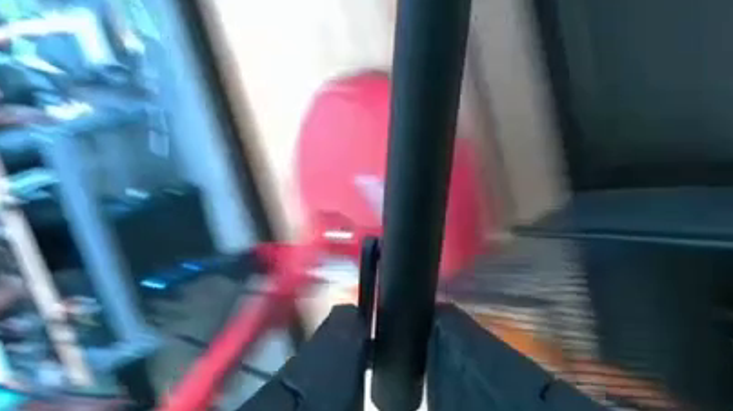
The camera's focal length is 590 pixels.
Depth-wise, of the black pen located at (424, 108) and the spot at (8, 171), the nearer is the black pen located at (424, 108).
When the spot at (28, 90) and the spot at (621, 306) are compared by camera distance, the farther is the spot at (28, 90).
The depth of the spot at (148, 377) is ten feet.
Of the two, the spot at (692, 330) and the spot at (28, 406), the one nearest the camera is the spot at (692, 330).
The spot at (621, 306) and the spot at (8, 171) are ten feet apart.
